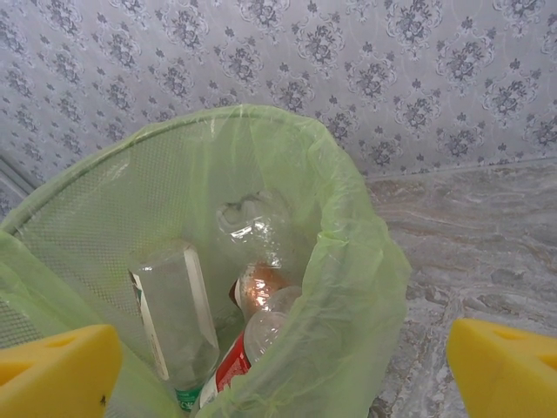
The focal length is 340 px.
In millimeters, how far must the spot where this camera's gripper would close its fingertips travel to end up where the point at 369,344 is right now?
54

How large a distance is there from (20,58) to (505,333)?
720 mm

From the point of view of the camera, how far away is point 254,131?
0.856 feet

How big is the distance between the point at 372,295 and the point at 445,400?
0.275 m

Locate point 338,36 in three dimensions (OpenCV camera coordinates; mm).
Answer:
(77, -224, 436)

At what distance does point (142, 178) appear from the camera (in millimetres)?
310

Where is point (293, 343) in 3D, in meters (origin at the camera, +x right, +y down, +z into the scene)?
(0.005, 0.048, 0.122)

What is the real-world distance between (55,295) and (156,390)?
136 mm

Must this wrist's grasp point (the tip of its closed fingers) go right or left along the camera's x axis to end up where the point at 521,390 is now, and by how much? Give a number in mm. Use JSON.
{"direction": "right", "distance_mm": 46}

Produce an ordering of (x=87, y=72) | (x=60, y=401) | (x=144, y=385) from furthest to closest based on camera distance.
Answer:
1. (x=87, y=72)
2. (x=144, y=385)
3. (x=60, y=401)

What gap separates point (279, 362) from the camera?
118 millimetres

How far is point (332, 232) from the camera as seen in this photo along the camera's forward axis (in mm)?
150

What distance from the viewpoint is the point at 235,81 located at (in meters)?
0.509

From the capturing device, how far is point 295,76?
48.6 centimetres

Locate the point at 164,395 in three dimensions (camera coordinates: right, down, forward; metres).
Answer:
(-0.113, 0.183, 0.330)

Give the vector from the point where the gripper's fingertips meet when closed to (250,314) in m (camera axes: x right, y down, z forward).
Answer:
(-0.033, 0.079, 0.274)

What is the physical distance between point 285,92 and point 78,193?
32.8 cm

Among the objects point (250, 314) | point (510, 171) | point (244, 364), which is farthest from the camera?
point (510, 171)

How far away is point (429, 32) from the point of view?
41.5cm

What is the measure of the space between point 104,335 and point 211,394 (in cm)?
19.3

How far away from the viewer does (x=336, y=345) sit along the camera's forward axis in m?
0.124

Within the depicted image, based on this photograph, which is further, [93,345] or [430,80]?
[430,80]

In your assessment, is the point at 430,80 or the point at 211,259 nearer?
the point at 211,259

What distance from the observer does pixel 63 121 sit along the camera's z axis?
2.062 feet

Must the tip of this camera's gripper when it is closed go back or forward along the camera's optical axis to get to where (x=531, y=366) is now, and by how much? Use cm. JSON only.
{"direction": "back", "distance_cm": 2.9}

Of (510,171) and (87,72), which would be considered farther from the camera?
(87,72)

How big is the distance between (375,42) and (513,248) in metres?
0.310
